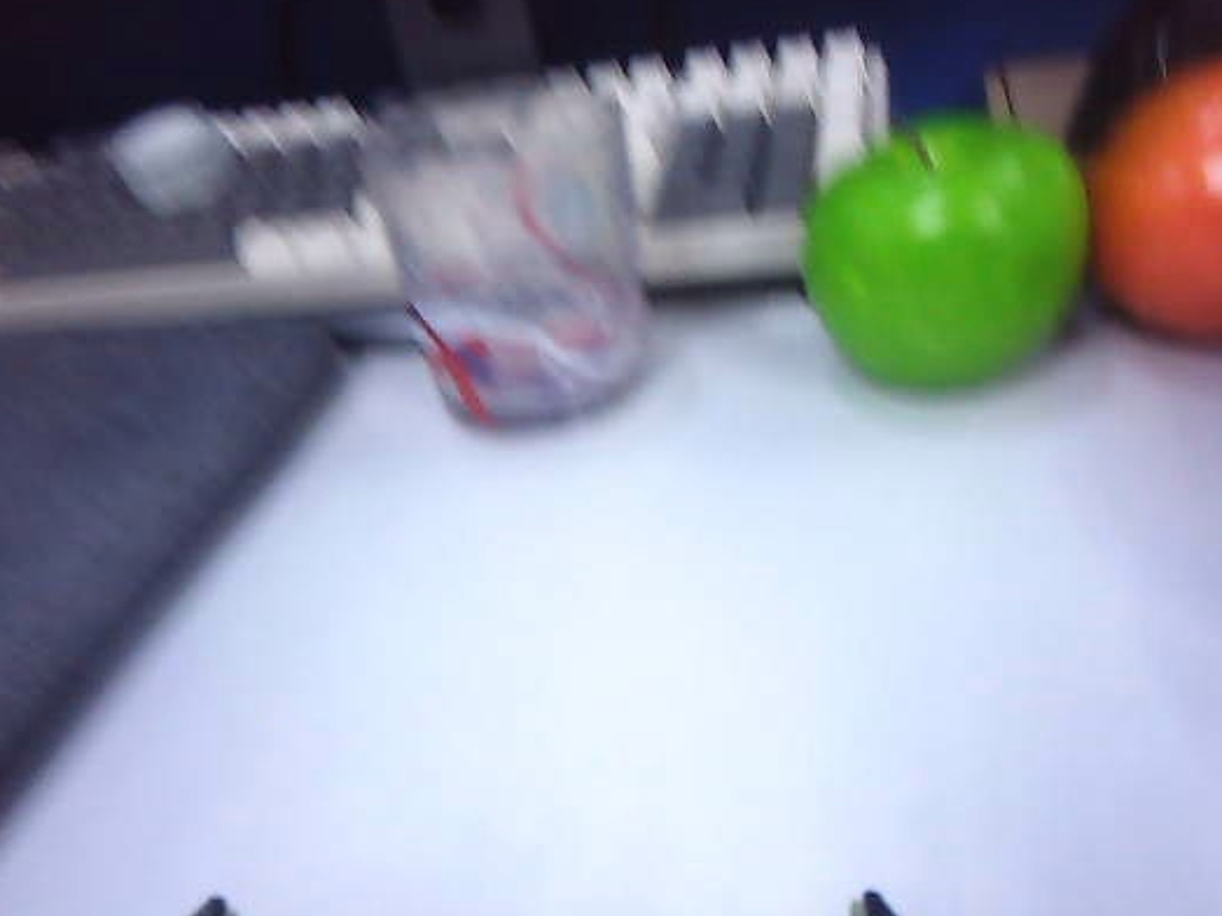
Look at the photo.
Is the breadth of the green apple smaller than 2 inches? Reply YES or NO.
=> NO
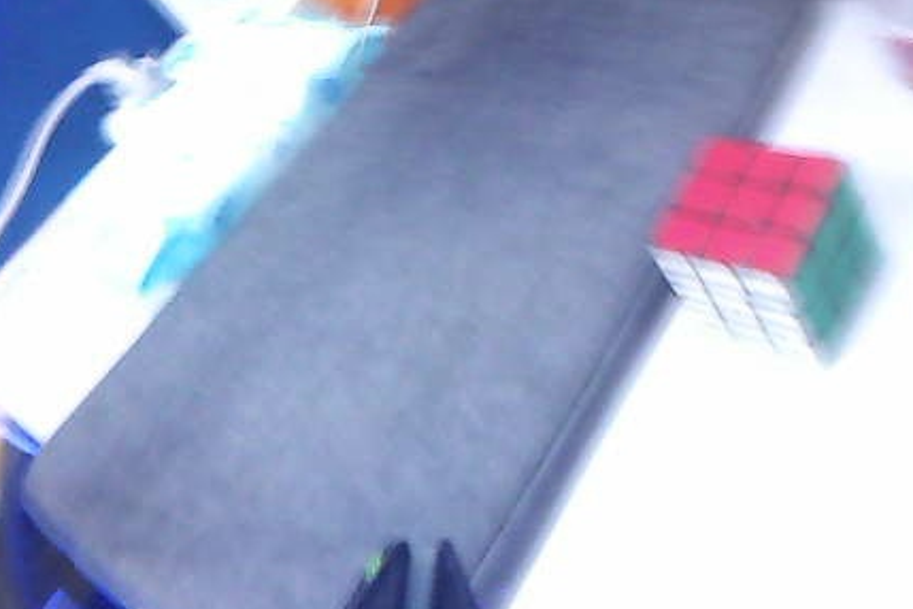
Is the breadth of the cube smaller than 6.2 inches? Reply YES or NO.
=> YES
